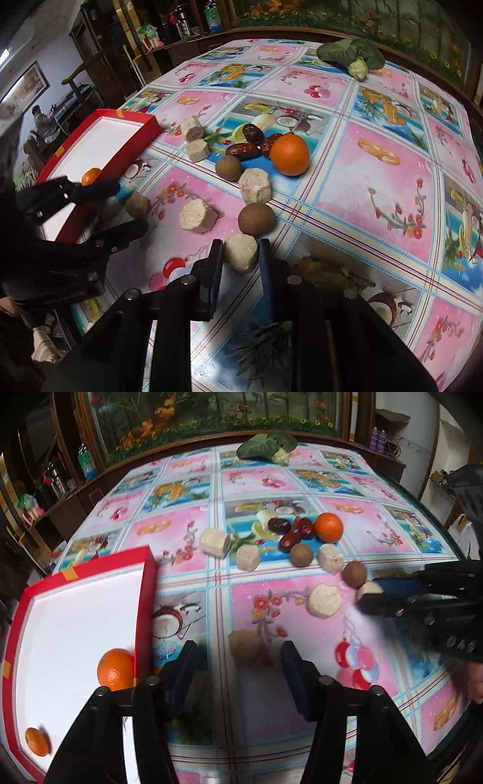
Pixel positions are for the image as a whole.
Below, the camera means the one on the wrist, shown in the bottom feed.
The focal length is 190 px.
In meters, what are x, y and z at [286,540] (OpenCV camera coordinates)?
(0.046, -0.054, 0.170)

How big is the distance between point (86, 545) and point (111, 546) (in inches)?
2.86

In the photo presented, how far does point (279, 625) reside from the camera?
13.7 cm

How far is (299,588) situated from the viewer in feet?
0.505

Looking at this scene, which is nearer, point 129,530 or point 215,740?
point 215,740

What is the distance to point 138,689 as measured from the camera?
65 millimetres

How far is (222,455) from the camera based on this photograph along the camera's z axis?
0.382 meters

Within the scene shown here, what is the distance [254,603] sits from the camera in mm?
149

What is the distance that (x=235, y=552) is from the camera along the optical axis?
0.604ft

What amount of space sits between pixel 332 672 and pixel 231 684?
0.234 ft

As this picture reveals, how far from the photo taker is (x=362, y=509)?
0.225 metres

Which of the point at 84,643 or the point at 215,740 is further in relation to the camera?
the point at 84,643

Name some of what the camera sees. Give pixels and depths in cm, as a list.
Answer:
- leafy green vegetable (267, 446): 30.9 cm
- red box (146, 597): 13.8 cm
- beige cake chunk (246, 647): 11.8 cm

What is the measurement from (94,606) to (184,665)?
0.458 ft

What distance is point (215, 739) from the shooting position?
93 mm

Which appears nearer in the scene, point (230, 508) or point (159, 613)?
point (159, 613)

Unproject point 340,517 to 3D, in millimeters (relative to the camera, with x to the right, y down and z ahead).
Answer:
(139, -109, 212)

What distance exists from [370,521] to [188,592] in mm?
267
